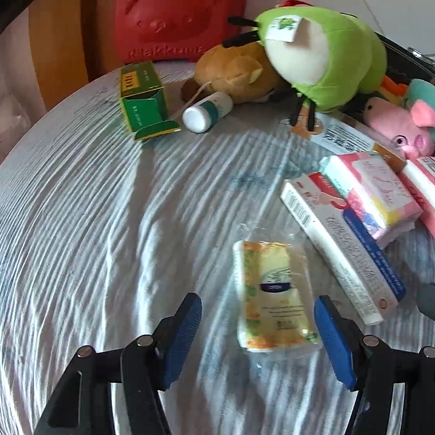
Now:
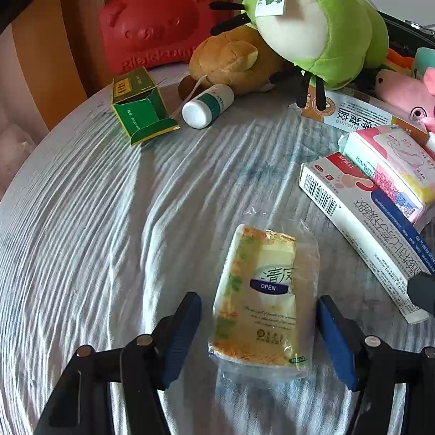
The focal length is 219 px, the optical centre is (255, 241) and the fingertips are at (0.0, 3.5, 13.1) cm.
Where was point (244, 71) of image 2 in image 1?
[246, 85]
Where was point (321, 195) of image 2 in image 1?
[299, 208]
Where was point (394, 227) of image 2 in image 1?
[359, 242]
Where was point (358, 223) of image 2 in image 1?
[328, 236]
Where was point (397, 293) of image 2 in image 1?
[356, 298]
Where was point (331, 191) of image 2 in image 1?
[308, 207]
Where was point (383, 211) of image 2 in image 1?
[351, 228]
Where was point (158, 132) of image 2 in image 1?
[160, 132]
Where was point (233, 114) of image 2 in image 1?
[229, 123]
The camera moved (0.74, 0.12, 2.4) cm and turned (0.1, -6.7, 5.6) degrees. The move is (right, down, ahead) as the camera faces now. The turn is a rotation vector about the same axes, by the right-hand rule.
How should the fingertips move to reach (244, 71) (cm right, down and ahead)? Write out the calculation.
In image 1: (246, 85)
Lens distortion: too large to triangulate
Estimated depth ~ 16.6 cm
Right of the camera ~ -1.0 cm
Down from the camera ~ -16.5 cm
From the fingertips = (right, down, depth) - fingertips = (-1.0, -16.5, 16.6) - (0.0, 3.5, 13.1) = (-1.0, -20.0, 3.5) cm
Is that point where the fingertips would close? no
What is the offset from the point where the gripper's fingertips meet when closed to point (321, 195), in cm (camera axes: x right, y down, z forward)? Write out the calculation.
In image 1: (299, 208)
Lens distortion: small
Corrected for the turn = (299, 208) rotated by (-0.1, 6.7, -5.6) degrees = (323, 202)
Shift in y = 202 - 195 = 7 px, too small to triangulate
Estimated depth ~ 14.1 cm
Right of the camera ~ 4.5 cm
Down from the camera ~ -3.1 cm
From the fingertips = (right, down, depth) - fingertips = (4.5, -3.1, 14.1) - (0.0, 3.5, 13.1) = (4.5, -6.6, 1.0) cm
Is that point where the fingertips would close? no
